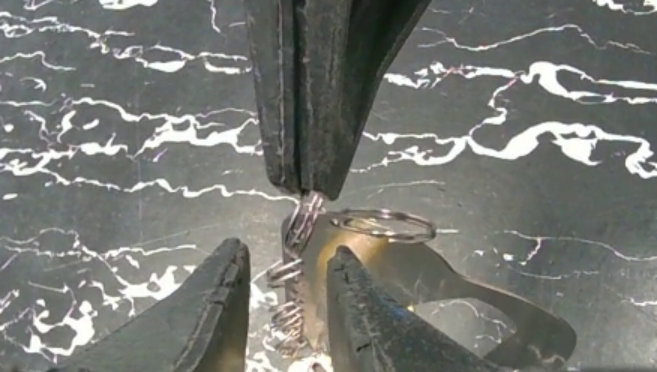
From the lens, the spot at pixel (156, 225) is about 0.372 m away.
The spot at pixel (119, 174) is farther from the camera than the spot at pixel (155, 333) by 0.308 m.
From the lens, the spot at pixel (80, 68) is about 0.453 m away.
